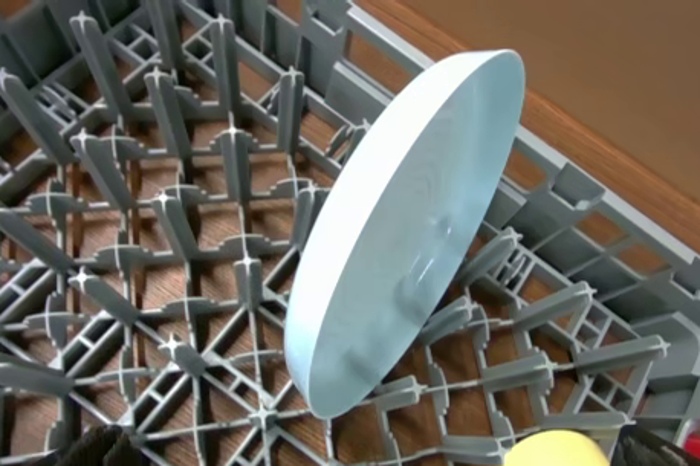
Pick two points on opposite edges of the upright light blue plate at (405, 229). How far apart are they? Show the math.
True size ~ 15.0 cm
Edges: (308, 402), (483, 52)
Size in pixels = sqrt((483 - 308)**2 + (402 - 52)**2) = 391 px
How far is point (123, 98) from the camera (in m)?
0.328
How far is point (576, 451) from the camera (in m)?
0.269
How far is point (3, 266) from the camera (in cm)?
29.1
